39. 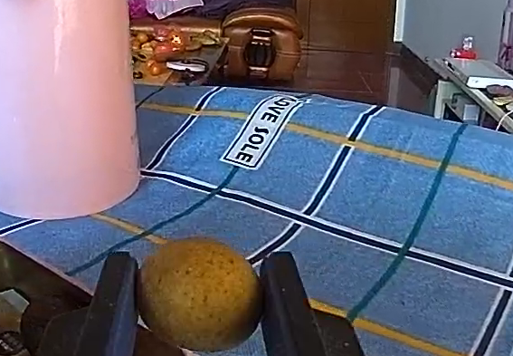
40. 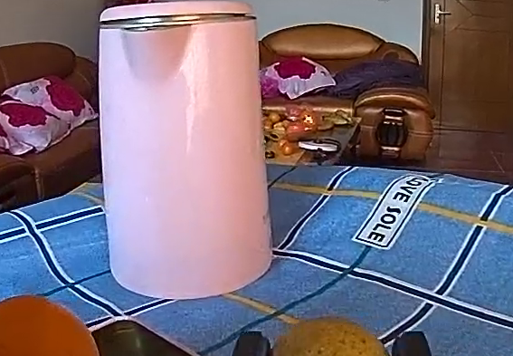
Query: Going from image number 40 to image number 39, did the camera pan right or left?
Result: right
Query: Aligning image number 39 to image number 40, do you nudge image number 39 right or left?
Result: right
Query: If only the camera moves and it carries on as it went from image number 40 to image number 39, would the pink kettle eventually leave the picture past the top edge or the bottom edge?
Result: the top edge
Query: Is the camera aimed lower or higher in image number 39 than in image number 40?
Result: lower
